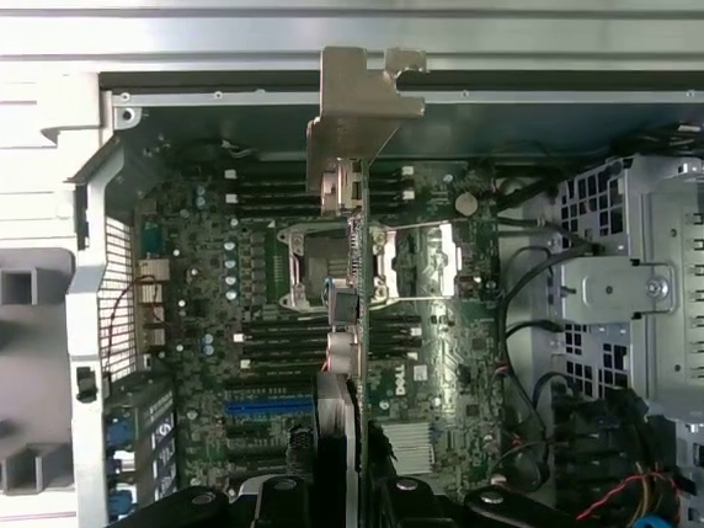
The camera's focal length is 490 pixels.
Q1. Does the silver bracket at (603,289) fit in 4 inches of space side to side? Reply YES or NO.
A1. YES

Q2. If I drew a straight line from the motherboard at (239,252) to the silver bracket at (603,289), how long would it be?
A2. Roughly 11.1 inches

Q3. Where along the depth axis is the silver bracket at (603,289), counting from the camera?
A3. Roughly 13.7 inches

